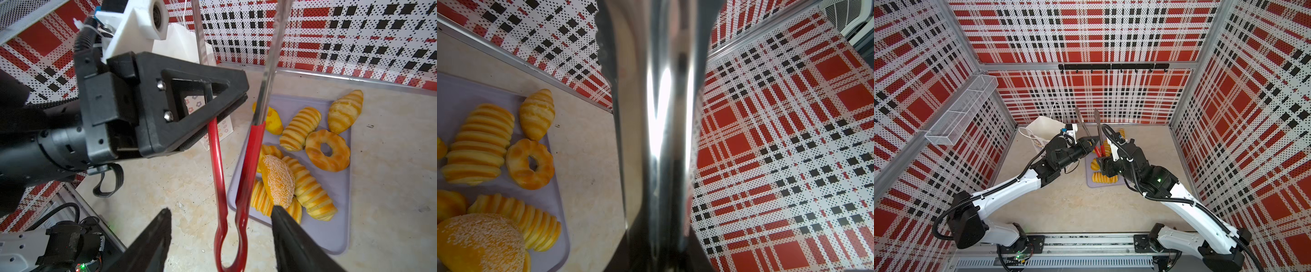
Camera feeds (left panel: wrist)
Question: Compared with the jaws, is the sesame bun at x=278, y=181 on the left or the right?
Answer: That's right.

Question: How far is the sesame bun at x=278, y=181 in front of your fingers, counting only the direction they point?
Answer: 173 millimeters.

